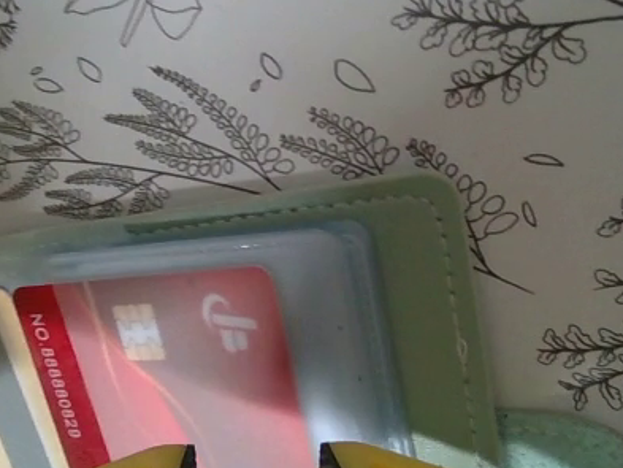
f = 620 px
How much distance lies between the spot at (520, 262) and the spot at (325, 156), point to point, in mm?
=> 33 millimeters
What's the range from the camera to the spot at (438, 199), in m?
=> 0.09 meters
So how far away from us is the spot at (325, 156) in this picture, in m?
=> 0.10 meters
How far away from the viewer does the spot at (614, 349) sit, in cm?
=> 9 centimeters
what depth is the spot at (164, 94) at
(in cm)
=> 10 centimeters
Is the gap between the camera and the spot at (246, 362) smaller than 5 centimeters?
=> No
